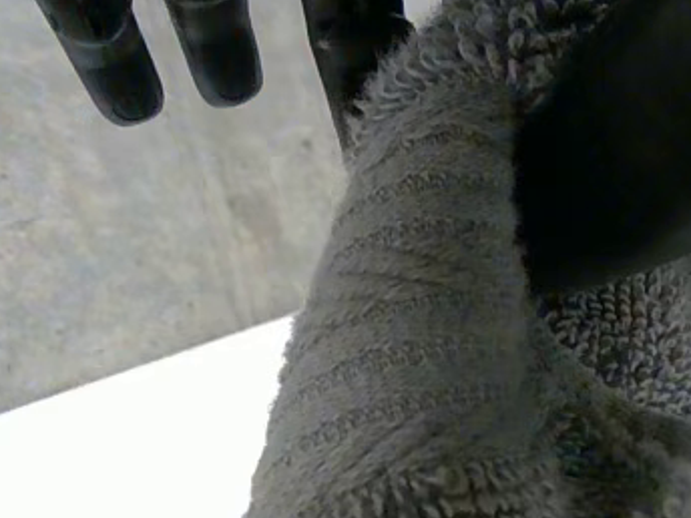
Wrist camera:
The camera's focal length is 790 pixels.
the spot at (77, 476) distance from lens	50 centimeters
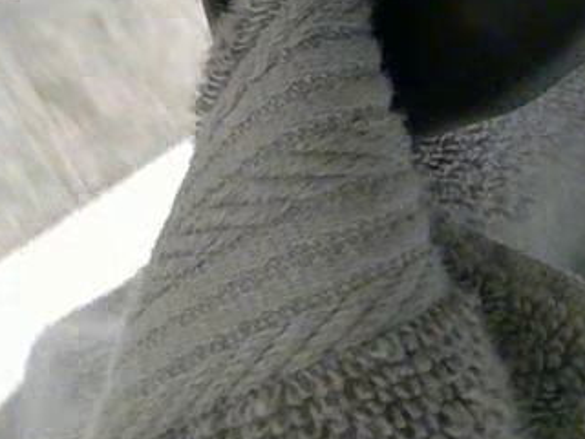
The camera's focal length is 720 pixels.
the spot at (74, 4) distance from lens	68 centimeters
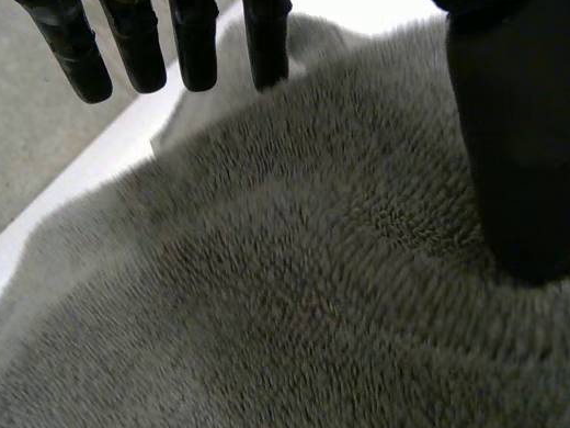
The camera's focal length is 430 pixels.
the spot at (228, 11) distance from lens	63 centimeters
